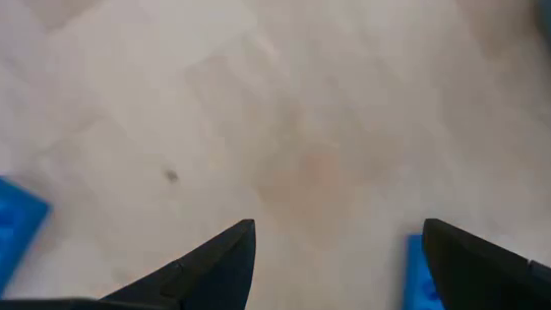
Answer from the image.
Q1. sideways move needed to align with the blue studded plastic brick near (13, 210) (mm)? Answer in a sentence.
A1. For the fingers to line up with the blue studded plastic brick near (13, 210), the hand should shift 152 mm left.

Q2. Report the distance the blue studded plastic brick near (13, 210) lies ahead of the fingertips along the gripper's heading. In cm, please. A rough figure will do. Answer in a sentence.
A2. Along the tool axis, the blue studded plastic brick near (13, 210) sits beyond the tool tip by 4 cm.

